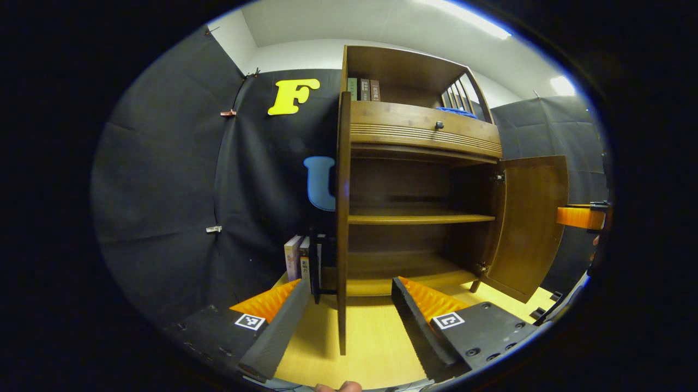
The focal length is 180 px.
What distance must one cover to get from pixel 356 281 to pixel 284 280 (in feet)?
1.130

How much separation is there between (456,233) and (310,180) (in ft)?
2.660

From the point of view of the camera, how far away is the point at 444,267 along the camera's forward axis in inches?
26.00

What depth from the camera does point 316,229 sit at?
2.950ft

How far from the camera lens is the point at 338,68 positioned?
862 mm

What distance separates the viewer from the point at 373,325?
42.2cm

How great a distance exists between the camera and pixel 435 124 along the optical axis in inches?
16.69

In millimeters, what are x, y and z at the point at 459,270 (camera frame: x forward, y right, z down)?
(599, 497, 361)

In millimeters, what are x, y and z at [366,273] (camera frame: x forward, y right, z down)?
(672, 76, 355)

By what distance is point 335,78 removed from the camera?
85.2 centimetres

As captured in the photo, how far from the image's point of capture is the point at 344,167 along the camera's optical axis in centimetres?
17.3

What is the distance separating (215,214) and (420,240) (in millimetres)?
1115

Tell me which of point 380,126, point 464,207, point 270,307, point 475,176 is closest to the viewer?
point 270,307

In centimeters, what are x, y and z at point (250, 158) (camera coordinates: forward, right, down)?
(80.6, -52.4, -24.7)

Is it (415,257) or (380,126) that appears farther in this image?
(415,257)

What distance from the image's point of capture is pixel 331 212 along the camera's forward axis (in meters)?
0.895

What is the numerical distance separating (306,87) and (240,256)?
119.8 centimetres

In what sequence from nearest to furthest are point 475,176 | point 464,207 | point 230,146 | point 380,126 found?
point 380,126 < point 475,176 < point 464,207 < point 230,146

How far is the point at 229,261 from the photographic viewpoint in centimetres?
77.8

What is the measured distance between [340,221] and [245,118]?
997 mm

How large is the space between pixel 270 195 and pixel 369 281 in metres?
0.668

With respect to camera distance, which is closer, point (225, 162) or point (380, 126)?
point (380, 126)
